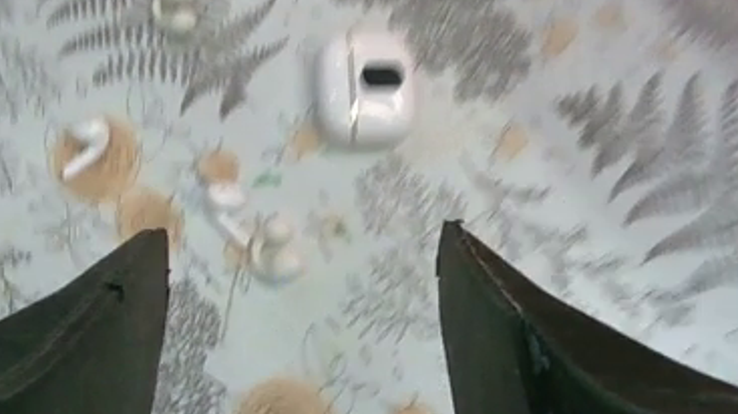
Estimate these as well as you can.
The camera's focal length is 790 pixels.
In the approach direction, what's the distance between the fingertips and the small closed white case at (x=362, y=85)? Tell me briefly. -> About 6.4 inches, forward only.
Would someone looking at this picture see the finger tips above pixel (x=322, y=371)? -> Yes.
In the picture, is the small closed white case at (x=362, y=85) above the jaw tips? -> Yes.
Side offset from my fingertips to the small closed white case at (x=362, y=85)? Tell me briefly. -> Looks like 0.9 inches right.
